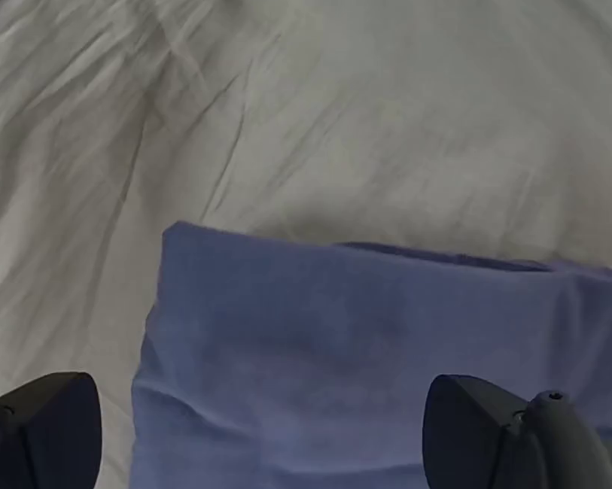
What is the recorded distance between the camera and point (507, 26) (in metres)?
0.26

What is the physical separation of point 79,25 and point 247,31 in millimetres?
122

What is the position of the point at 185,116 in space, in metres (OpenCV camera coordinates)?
(-0.066, -0.070, 0.222)

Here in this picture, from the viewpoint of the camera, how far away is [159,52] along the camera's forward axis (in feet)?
0.77

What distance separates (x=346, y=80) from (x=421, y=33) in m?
0.07

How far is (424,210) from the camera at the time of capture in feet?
0.70

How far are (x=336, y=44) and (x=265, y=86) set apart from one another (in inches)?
2.15

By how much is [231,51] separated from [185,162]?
3.13 inches

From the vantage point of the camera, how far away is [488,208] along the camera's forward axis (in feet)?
0.71

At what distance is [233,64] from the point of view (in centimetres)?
23.4

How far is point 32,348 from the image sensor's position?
0.18 meters

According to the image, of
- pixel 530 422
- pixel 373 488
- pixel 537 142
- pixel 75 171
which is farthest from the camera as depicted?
pixel 537 142

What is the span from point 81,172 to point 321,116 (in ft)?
0.44

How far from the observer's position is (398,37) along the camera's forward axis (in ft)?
0.80

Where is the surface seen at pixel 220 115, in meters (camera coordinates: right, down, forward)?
(-0.047, -0.070, 0.223)

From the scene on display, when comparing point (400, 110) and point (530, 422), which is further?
point (400, 110)

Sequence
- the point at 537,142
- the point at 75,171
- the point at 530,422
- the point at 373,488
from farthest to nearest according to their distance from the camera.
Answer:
the point at 537,142 > the point at 75,171 > the point at 373,488 > the point at 530,422

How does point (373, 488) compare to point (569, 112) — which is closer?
point (373, 488)

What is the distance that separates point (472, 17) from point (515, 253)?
165 mm

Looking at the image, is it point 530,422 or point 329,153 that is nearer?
point 530,422

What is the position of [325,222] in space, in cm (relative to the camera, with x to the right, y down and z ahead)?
(1.0, -1.1, 21.0)

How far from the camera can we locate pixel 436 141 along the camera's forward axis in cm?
22.6

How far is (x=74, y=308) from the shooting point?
187mm
